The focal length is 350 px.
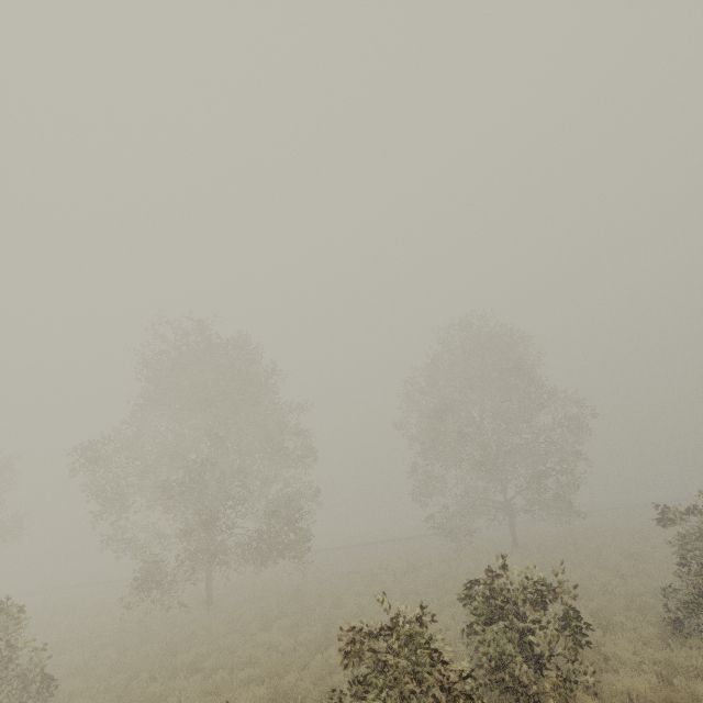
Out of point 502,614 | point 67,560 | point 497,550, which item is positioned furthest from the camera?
point 67,560

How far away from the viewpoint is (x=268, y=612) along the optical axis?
1831cm

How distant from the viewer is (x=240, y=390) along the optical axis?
2248 cm

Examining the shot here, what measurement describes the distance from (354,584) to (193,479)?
11923 millimetres

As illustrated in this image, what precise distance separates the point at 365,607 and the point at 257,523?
8487 mm

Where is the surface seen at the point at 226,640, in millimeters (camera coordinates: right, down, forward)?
(-5096, 11830, 14367)

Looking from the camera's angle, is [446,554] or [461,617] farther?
[446,554]

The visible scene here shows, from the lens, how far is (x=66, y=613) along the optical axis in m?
23.7

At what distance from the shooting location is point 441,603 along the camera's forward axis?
52.5 ft

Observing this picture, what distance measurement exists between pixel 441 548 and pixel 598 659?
83.5 ft

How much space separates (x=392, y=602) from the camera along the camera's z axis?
17.3 metres

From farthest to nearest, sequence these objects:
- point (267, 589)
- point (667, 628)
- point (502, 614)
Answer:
point (267, 589), point (667, 628), point (502, 614)

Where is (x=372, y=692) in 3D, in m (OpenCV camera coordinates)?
(0.34, 5.47, 5.63)

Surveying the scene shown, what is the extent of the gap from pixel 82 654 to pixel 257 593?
32.3ft

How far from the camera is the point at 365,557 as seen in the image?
32062 mm

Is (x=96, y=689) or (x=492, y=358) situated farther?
(x=492, y=358)

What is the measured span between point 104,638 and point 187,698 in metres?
9.86

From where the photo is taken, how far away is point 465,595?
8.32 metres

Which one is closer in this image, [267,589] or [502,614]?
[502,614]

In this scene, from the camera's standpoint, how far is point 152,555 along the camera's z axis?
19281 mm
